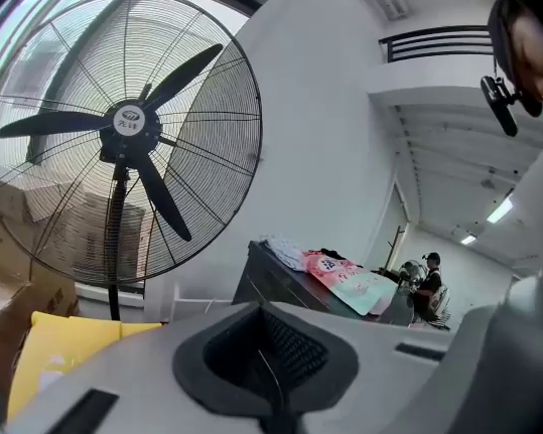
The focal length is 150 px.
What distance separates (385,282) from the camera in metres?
0.304

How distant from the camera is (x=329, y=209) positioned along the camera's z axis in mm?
1171

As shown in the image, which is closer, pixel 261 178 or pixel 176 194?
pixel 176 194

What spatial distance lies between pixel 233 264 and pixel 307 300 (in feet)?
1.973

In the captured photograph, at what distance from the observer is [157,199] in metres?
0.322

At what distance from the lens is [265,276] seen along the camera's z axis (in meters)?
0.422

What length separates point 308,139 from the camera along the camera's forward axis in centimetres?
89.1

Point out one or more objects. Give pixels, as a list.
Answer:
- big floor fan (130, 126)

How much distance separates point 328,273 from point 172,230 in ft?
1.456

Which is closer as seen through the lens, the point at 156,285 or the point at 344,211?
the point at 156,285

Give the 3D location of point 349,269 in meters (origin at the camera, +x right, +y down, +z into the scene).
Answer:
(0.202, 0.132, 0.359)

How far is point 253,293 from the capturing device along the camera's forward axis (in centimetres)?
44.2

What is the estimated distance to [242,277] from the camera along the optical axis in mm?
517

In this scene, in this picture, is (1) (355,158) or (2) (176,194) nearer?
(2) (176,194)

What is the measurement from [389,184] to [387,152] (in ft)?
1.511

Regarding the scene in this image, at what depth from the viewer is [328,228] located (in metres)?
1.229

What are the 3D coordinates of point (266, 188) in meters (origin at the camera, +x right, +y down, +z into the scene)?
(-0.026, -0.153, 0.816)

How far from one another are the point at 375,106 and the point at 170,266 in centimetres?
210.9
